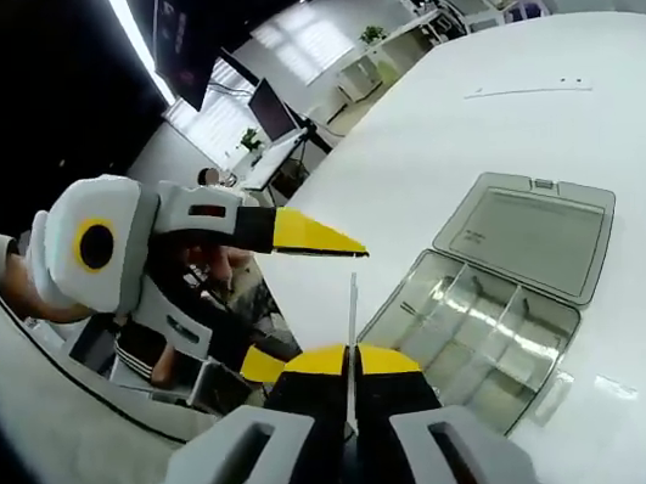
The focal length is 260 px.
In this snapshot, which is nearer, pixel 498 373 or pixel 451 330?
pixel 498 373

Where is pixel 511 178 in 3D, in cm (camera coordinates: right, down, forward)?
(20.0, -6.7, 21.3)

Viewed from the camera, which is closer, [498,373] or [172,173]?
[498,373]

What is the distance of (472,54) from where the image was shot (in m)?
0.53

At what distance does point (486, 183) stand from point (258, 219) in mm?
254

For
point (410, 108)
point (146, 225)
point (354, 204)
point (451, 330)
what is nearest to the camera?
point (146, 225)

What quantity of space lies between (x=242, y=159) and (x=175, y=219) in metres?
2.88

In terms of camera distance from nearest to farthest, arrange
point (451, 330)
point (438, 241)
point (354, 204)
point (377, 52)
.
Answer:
point (451, 330), point (438, 241), point (354, 204), point (377, 52)

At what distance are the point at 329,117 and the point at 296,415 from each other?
4.95m

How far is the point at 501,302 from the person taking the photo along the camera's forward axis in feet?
0.61

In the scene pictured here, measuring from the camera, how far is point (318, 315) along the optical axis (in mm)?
371

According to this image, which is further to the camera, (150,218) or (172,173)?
(172,173)

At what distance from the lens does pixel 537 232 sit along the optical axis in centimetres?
18.1

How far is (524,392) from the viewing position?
12.4 cm

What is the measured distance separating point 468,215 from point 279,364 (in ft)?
0.77

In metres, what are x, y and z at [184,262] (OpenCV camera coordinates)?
(-0.097, 0.015, 0.161)

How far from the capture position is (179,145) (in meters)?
3.59

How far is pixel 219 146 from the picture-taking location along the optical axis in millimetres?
3863

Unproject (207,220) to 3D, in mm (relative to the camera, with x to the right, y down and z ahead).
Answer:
(-63, -11, 130)

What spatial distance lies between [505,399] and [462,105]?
1.697 ft

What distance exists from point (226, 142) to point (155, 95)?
1594 mm

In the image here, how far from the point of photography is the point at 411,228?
33.5cm

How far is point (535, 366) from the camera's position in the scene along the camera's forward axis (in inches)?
5.08
